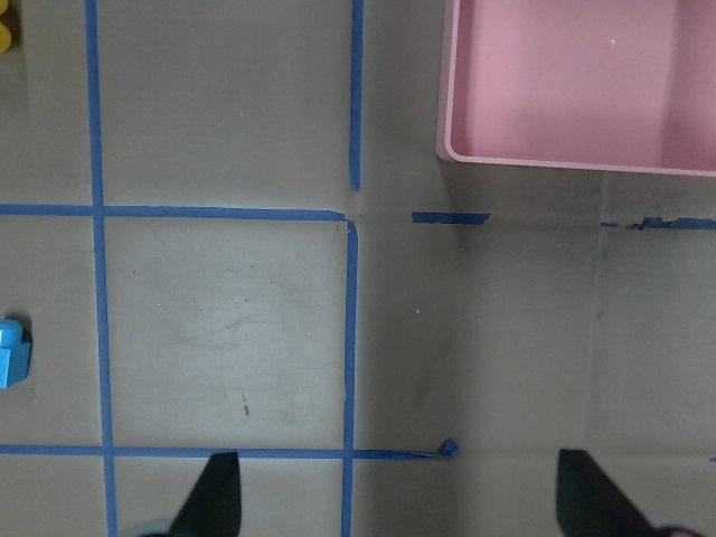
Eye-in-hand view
Relative to the camera, the spot at (342, 487) sits at a depth of 528 mm.
The real-world distance between the spot at (383, 212) and the spot at (609, 319) is approximately 247 mm.
The spot at (191, 106) appears at a camera distance of 477 mm.
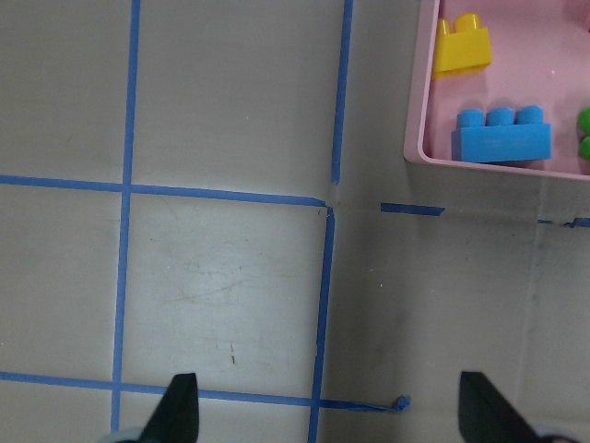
Relative to the camera, the spot at (527, 258) sits at a depth of 495 mm.
The real-world distance between the spot at (28, 425) and the spot at (564, 353) is approximately 650 mm.
The spot at (560, 37) appears at a camera distance of 474 mm.
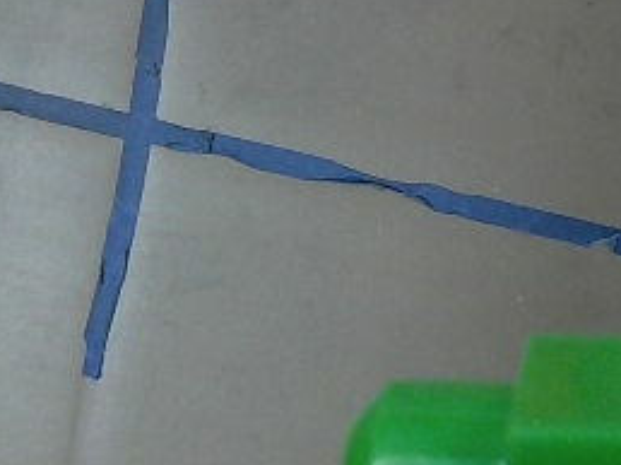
Relative to the camera, the spot at (458, 230) sits at a depth of 416 mm.
The real-world distance between the spot at (314, 109) and the spot at (198, 393) is approximately 123 mm.
The spot at (470, 131) appears at a camera distance of 405 mm.
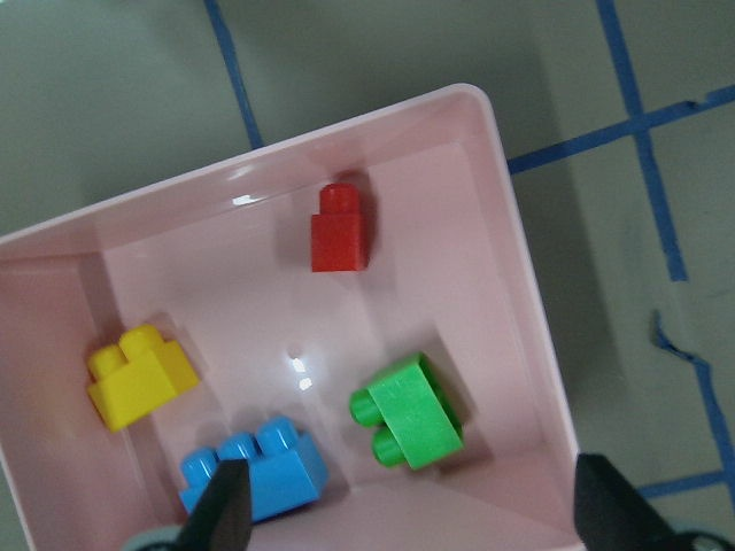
Relative to the camera, the spot at (395, 253) sits at a depth of 365 mm.
The real-world distance between the spot at (395, 253) and the spot at (260, 29) is approximately 179 mm.
The spot at (260, 29) appears at a camera distance of 365 mm.
